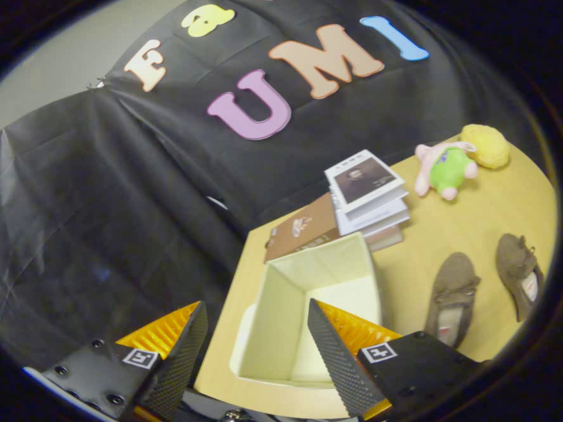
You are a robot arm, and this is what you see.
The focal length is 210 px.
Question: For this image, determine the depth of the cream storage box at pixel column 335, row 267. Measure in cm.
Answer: 37 cm.

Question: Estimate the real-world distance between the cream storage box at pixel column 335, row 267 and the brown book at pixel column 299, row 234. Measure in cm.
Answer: 24 cm.

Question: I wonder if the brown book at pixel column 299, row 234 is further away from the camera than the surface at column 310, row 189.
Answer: No.

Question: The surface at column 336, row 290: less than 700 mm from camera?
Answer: Yes.

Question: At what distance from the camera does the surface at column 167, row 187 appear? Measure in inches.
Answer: 31 in.

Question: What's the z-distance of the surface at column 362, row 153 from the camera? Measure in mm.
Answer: 679 mm.

